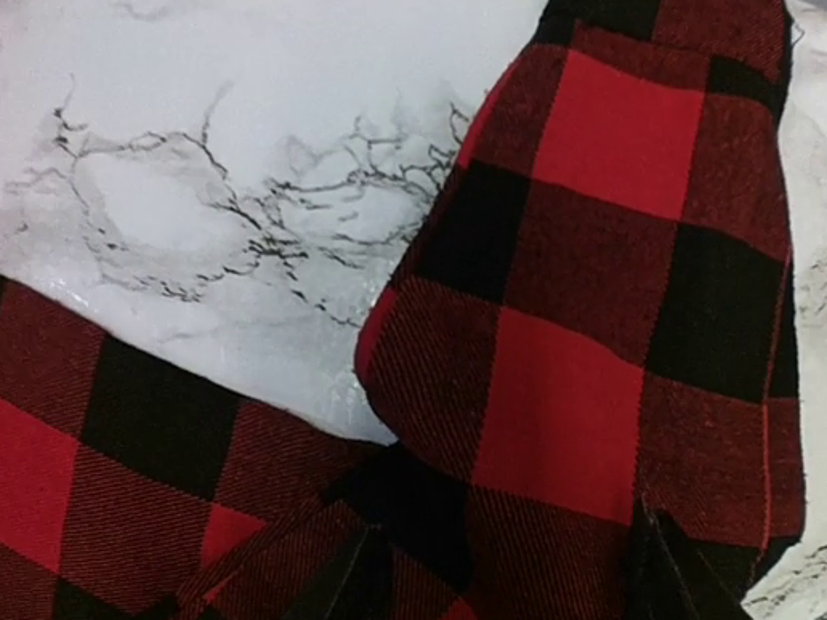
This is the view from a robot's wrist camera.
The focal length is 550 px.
- left/right shift for the cloth at pixel x=577, y=359: right: 1.8 centimetres
- the cloth at pixel x=577, y=359 approach-axis distance ahead of gripper: 3.5 centimetres
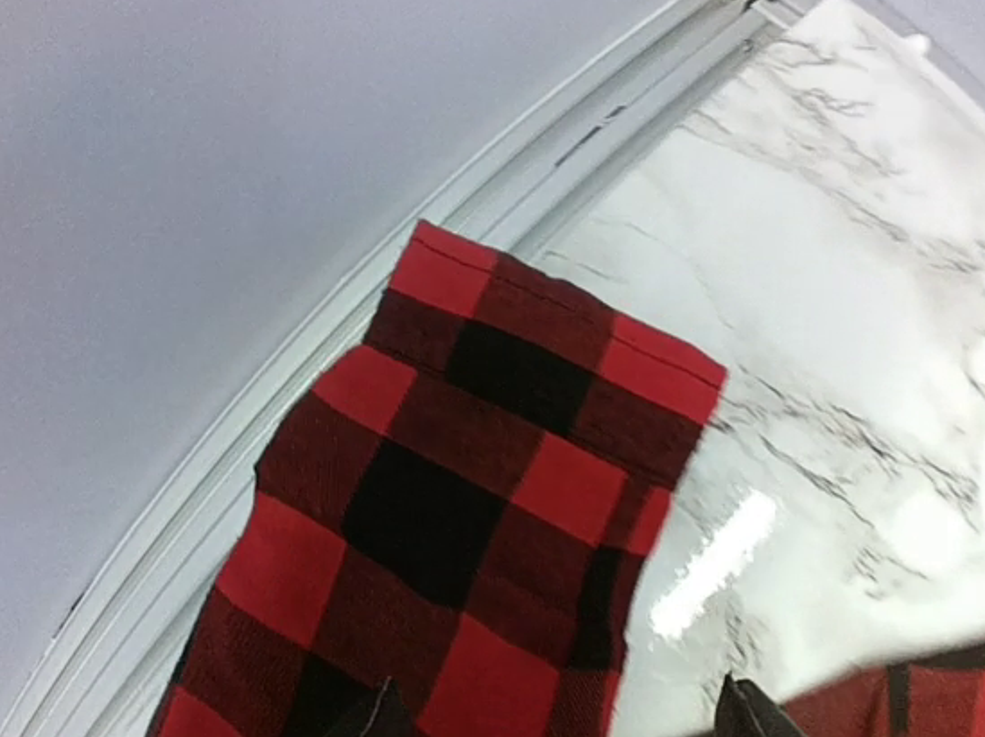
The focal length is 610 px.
- left/right shift for the cloth at pixel x=467, y=483: left: 2.7 centimetres
- the cloth at pixel x=467, y=483 approach-axis distance ahead of gripper: 8.2 centimetres
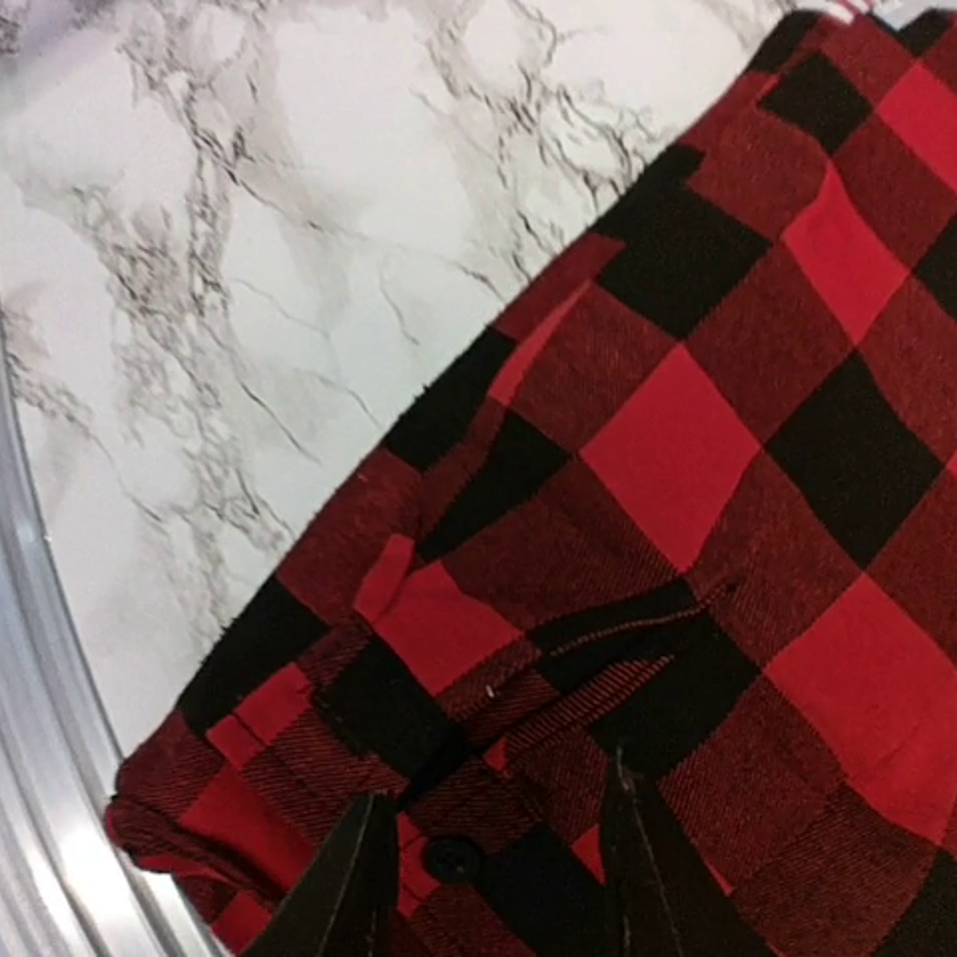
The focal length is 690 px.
- left/right shift for the cloth at pixel x=754, y=517: right: 6.0 centimetres
- the cloth at pixel x=754, y=517 approach-axis distance ahead of gripper: 6.1 centimetres
